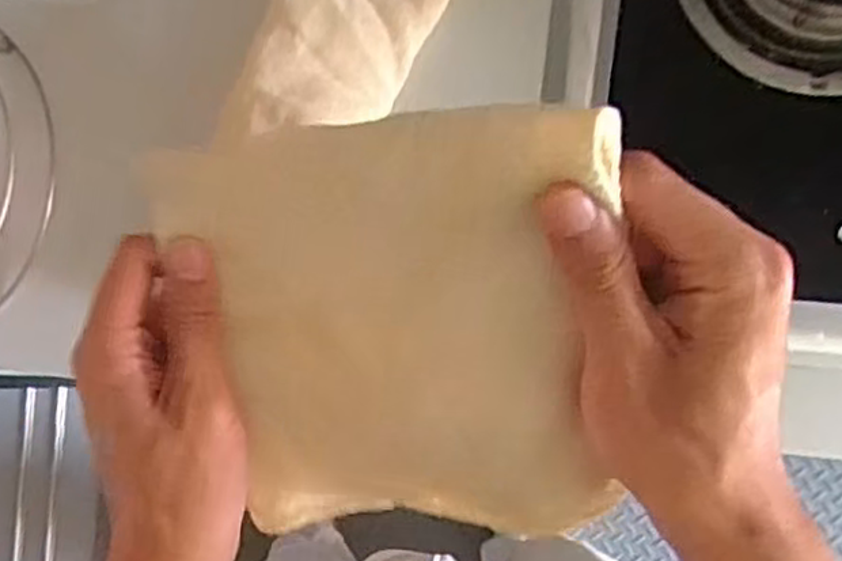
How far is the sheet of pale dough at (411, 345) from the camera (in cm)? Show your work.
Edges: (148, 202), (619, 202)
Actual size ≈ 16.7 cm
Size in pixels = 619 - 148 = 471 px
Focal length ≈ 920 px
Depth = focal length * actual size / size in pixels = 920 * 16.7 / 471 = 32.6 cm
